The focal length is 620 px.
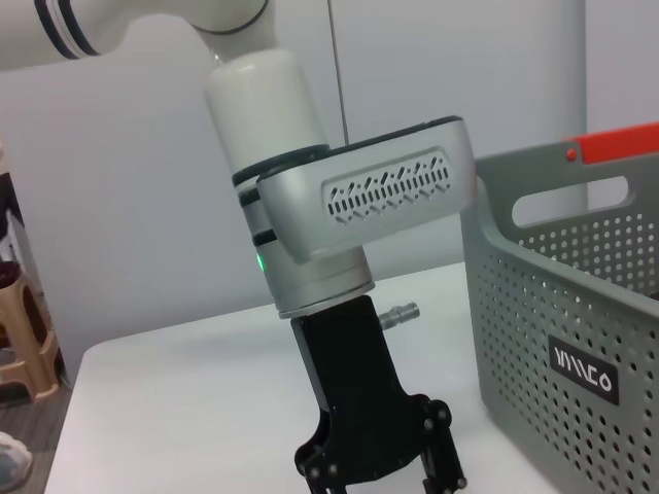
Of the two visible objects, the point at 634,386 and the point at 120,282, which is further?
the point at 120,282

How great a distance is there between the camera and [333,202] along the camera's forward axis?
0.313 meters

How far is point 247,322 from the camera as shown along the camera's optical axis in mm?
754

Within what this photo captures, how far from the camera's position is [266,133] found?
0.352 m

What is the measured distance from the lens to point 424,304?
731 millimetres

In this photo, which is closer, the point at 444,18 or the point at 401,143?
the point at 401,143

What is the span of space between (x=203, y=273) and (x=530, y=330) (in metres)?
0.516

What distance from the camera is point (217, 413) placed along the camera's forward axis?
0.563 m

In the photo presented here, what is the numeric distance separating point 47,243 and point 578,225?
60.1cm

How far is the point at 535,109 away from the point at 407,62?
0.633 ft

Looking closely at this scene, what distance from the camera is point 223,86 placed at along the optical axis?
1.169 ft

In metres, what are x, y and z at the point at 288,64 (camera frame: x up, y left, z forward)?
(0.108, 0.027, 0.365)

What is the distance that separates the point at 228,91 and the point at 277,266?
0.103 metres

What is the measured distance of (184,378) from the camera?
0.636 metres

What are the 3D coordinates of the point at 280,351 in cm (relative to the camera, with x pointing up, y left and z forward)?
(-10.9, 5.8, 66.3)

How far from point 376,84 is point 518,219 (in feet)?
0.940

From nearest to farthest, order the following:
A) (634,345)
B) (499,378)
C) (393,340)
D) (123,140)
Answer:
(634,345) → (499,378) → (393,340) → (123,140)

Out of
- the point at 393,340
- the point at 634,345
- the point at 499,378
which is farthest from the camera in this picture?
the point at 393,340

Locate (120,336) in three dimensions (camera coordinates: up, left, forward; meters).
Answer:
(-0.112, 0.276, 0.810)

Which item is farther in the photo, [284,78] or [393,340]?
[393,340]

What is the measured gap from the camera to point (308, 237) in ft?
1.033

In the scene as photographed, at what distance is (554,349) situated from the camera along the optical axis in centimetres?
36.2

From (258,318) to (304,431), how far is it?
0.861 feet
